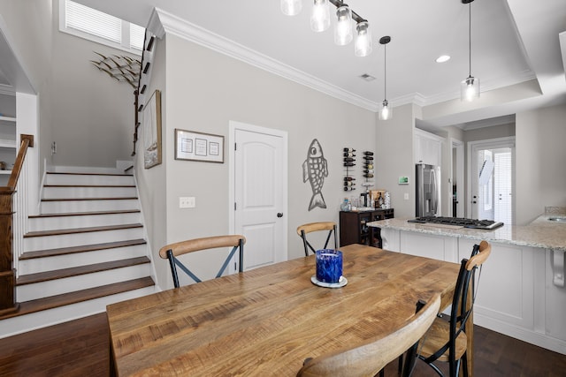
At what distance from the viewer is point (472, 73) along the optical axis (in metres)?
3.50

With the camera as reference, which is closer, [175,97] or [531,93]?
[175,97]

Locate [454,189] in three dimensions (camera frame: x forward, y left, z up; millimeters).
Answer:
(5730, -3751, -19)

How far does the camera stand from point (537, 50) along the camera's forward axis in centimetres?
238

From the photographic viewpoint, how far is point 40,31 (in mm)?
3404

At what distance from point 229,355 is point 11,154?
523 centimetres

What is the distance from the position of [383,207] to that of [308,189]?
162 centimetres

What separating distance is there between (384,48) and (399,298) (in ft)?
9.33

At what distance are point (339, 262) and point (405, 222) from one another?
1.88 m

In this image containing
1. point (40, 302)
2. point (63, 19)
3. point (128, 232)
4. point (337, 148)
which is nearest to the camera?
point (40, 302)

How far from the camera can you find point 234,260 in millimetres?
2941

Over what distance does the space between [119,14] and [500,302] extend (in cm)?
421

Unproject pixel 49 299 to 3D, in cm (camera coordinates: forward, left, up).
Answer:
(239, 213, -102)

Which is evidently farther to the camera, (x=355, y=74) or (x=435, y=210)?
(x=435, y=210)

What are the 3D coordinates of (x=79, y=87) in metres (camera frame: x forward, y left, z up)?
(5.04, 3.93, 1.94)

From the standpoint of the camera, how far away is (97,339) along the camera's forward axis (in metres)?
2.10

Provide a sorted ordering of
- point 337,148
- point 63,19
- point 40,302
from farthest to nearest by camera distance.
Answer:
point 63,19 > point 337,148 > point 40,302

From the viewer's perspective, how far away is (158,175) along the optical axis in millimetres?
2725

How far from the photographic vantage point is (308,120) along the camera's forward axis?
3.73 m

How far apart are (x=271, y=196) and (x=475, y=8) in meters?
2.66

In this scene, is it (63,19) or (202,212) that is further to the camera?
(63,19)

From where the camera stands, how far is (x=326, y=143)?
3977 millimetres

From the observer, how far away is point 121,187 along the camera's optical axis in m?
4.01
